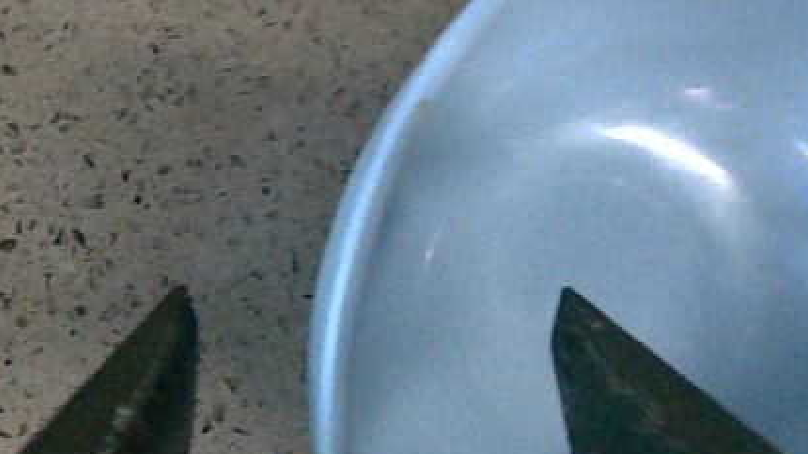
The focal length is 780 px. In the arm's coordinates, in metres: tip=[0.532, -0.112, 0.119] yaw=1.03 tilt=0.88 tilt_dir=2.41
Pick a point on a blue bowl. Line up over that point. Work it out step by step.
Blue bowl: pixel (646, 237)
Where the gripper would land: (302, 337)
Error right in the picture ≈ 0.062 m
Error up in the picture ≈ 0.020 m
Picture right, in the arm's axes = (cos(yaw), sin(yaw)) = (cos(1.03), sin(1.03)) = (0.515, 0.857)
Picture up, in the arm's axes = (-sin(yaw), cos(yaw)) = (-0.857, 0.515)
Move = error right · picture right + error up · picture up = 0.062 · (0.515, 0.857) + 0.020 · (-0.857, 0.515) = (0.015, 0.063) m
New position = tip + move = (0.532, -0.112) + (0.015, 0.063) = (0.547, -0.049) m
Distance to move = √(0.015² + 0.063²) = 0.065 m
Lined up before moving (within 0.02 m)? 0.065 ≥ 0.02, so no
